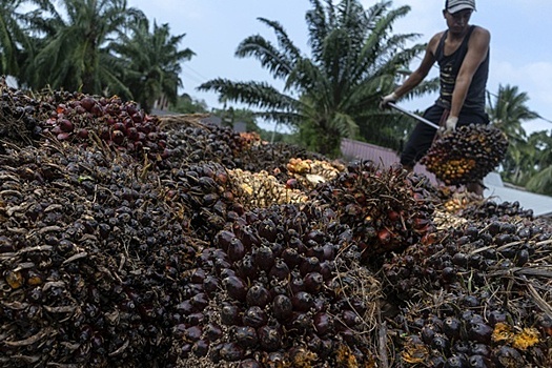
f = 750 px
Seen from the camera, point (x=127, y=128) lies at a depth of 2.54 m.
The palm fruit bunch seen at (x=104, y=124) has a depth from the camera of 2.52 m.
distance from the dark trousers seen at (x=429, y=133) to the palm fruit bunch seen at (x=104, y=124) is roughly 2.30 m
